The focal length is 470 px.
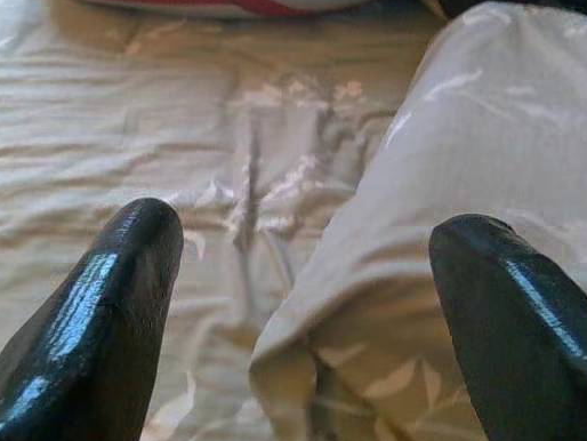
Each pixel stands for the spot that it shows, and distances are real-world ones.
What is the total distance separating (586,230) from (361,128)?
11.91 inches

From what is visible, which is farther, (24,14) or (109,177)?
(24,14)

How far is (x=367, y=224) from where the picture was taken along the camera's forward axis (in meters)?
0.333

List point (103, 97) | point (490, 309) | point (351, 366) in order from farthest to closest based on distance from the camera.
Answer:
1. point (103, 97)
2. point (351, 366)
3. point (490, 309)

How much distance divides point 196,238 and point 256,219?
0.061 m

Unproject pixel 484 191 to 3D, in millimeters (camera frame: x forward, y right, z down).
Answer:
(354, 145, -22)

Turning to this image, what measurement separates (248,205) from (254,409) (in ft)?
0.661

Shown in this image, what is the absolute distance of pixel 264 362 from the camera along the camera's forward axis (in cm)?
29.5

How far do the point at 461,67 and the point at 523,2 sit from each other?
0.230 meters

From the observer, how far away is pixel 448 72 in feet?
1.669

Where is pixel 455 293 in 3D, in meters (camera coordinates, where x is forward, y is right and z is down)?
(0.097, 0.033, 0.015)

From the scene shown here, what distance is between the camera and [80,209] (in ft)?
1.407

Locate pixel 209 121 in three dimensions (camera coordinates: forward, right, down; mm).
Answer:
(547, -102, -120)

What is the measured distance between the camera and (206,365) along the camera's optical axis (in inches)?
13.55

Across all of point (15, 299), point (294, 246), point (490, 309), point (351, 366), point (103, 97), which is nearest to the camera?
point (490, 309)

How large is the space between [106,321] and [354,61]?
2.194 feet

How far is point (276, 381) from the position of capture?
0.296 m

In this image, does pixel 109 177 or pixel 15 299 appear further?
pixel 109 177

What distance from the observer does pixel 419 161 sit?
0.385 meters

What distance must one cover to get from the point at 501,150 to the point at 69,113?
0.465 m

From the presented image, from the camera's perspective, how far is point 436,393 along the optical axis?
0.295 m

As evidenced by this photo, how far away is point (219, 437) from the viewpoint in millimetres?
312
